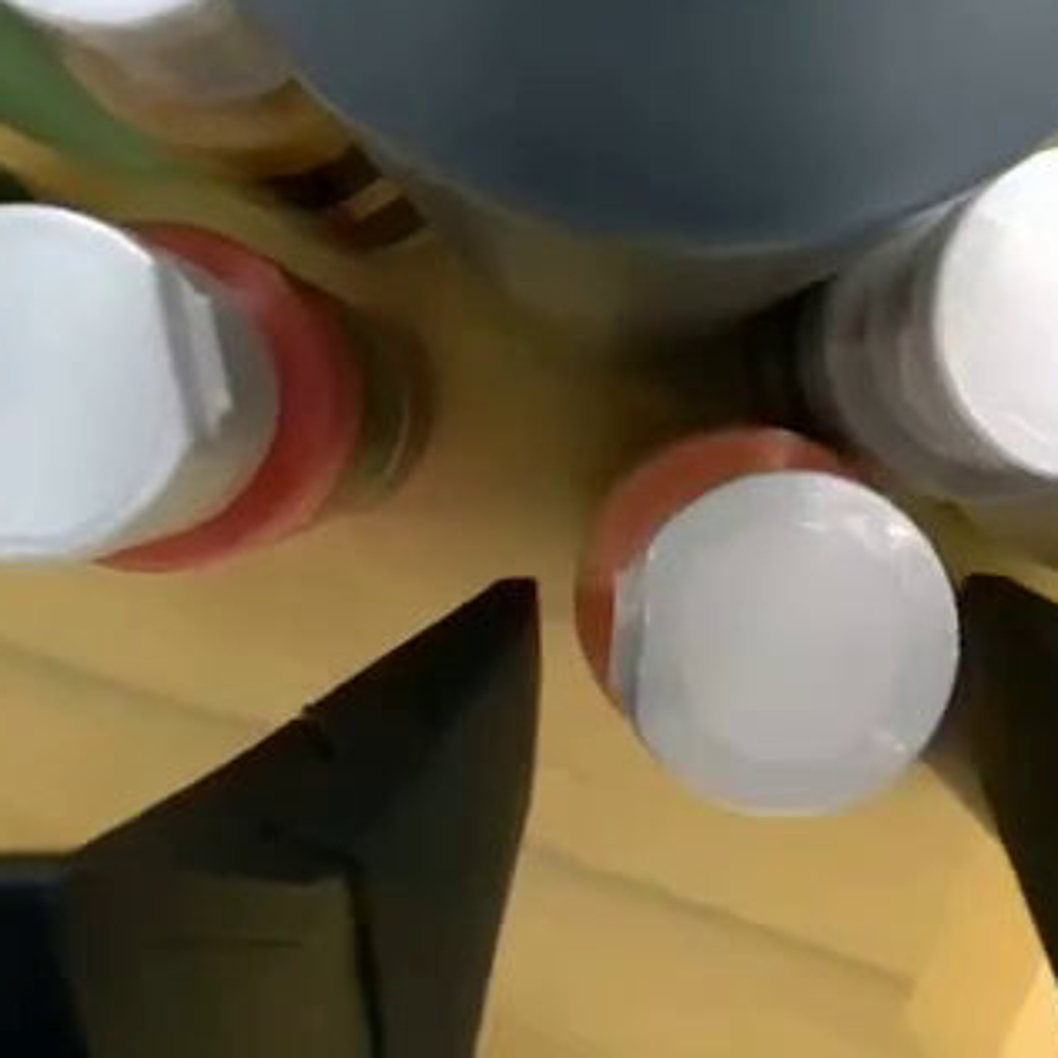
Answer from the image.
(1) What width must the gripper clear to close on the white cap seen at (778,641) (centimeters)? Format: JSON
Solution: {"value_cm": 2.6}
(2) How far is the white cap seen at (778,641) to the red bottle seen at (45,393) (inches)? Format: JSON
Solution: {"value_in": 2.2}
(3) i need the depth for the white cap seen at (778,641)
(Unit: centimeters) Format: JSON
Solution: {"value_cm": 8.1}
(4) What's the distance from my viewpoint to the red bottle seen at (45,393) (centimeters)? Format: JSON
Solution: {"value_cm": 7.8}
